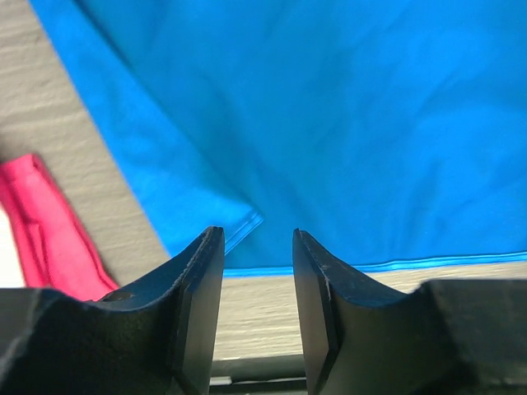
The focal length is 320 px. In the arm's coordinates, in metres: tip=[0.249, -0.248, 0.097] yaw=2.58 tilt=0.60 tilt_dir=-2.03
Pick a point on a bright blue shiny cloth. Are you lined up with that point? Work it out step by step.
Bright blue shiny cloth: pixel (361, 123)
Going straight down, the gripper lands at: (266, 193)
Offset right in the picture ≈ 0.061 m
Offset up in the picture ≈ 0.049 m
Picture right, in the arm's axes = (cos(yaw), sin(yaw)) = (cos(2.58), sin(2.58)) = (-0.846, 0.533)
Picture up, in the arm's axes = (-sin(yaw), cos(yaw)) = (-0.533, -0.846)
Move = offset right × picture right + offset up × picture up = 0.061 × (-0.846, 0.533) + 0.049 × (-0.533, -0.846) = (-0.078, -0.009) m
Target = tip + move = (0.249, -0.248) + (-0.078, -0.009) = (0.171, -0.257) m
Length of the move = √((-0.078)² + (-0.009)²) = 0.079 m
Lined up (within 0.02 m)? 0.079 ≥ 0.02, so no
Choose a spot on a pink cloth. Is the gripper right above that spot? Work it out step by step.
Pink cloth: pixel (58, 253)
Going straight down, the gripper lands at: (266, 193)
Offset right in the picture ≈ -0.163 m
Offset up in the picture ≈ -0.051 m
Picture right, in the arm's axes = (cos(yaw), sin(yaw)) = (cos(2.58), sin(2.58)) = (-0.846, 0.533)
Picture up, in the arm's axes = (-sin(yaw), cos(yaw)) = (-0.533, -0.846)
Move = offset right × picture right + offset up × picture up = -0.163 × (-0.846, 0.533) + (-0.051) × (-0.533, -0.846) = (0.165, -0.044) m
Target = tip + move = (0.249, -0.248) + (0.165, -0.044) = (0.414, -0.292) m
Length of the move = √(0.165² + (-0.044)²) = 0.171 m
Lined up (within 0.02 m)? 0.171 ≥ 0.02, so no
